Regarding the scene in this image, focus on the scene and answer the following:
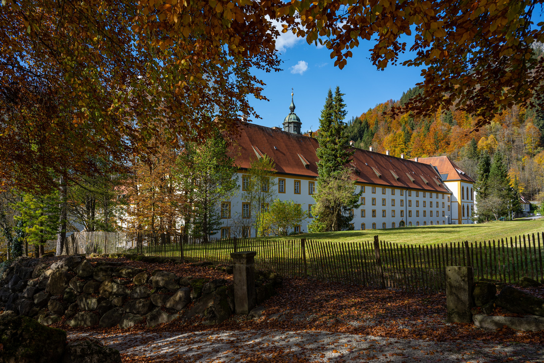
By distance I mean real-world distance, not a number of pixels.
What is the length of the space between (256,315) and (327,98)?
25478mm

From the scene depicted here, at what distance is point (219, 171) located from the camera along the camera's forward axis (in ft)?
70.9

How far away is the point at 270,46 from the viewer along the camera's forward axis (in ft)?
13.7

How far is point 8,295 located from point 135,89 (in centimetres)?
1258

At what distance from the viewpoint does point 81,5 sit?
5438 mm

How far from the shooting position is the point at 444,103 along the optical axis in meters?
6.14

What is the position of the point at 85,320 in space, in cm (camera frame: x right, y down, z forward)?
(-596, 445, 1000)

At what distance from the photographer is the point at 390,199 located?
157ft

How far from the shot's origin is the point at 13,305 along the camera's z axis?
12039 millimetres

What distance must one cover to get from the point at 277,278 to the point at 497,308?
5.44 metres

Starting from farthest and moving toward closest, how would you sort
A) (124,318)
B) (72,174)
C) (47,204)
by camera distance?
(47,204) → (72,174) → (124,318)

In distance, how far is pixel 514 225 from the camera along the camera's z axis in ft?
110

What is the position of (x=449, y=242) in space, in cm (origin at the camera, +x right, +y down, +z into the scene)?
(1119, 385, 1977)

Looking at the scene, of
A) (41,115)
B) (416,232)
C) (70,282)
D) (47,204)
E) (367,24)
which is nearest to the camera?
(367,24)

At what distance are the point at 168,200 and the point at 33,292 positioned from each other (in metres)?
8.68

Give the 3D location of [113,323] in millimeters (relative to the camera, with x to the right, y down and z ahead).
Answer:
(-4792, 4275, 9453)

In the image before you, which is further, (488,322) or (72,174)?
(72,174)

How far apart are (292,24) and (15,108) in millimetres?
7165

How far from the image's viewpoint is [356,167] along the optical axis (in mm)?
41719

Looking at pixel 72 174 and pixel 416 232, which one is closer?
pixel 72 174

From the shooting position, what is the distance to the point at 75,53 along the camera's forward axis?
6113 millimetres

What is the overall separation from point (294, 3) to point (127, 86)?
598cm

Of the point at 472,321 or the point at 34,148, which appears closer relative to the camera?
the point at 472,321
